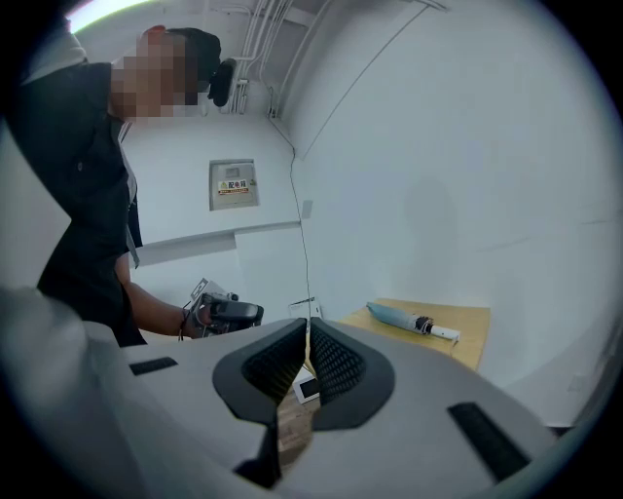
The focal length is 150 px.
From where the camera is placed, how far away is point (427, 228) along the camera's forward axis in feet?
1.864

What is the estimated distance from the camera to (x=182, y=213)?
104.7 centimetres

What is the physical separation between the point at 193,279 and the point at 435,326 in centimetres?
168.7

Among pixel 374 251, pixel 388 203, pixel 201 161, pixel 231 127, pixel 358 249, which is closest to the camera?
pixel 388 203

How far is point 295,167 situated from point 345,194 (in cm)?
82.0

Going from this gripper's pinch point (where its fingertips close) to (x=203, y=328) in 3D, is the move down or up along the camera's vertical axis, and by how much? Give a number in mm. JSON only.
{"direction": "down", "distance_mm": 99}

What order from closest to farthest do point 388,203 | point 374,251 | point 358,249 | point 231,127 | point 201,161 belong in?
point 388,203 → point 374,251 → point 358,249 → point 201,161 → point 231,127

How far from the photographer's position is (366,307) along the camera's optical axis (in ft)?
2.579

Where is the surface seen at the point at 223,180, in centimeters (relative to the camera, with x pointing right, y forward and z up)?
(-89.2, 127.4, 67.7)

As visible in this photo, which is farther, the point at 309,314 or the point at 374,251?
the point at 309,314

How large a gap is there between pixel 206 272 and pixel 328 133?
5.293ft

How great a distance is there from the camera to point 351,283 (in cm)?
109.2

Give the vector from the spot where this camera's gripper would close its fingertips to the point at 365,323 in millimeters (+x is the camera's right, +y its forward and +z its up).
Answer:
(250, 501, -288)

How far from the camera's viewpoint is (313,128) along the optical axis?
1.158 m

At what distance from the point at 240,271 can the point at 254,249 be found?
0.787 ft

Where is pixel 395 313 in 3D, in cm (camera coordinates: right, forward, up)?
(33.9, 52.4, -26.5)

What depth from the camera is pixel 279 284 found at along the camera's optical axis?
1.356 metres

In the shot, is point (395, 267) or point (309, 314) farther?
point (309, 314)

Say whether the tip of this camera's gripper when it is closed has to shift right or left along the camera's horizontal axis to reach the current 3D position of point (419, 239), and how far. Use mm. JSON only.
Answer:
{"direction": "right", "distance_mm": 519}

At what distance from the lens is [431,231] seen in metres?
0.553

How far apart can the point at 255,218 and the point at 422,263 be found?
1315 millimetres

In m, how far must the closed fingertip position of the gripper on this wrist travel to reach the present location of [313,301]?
1.387

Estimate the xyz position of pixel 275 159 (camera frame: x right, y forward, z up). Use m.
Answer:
(-0.409, 1.493, 1.004)

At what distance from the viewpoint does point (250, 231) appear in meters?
1.315

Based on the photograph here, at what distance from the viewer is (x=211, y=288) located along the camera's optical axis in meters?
0.268

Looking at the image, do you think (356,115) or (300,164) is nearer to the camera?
(356,115)

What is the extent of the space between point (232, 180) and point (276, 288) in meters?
1.170
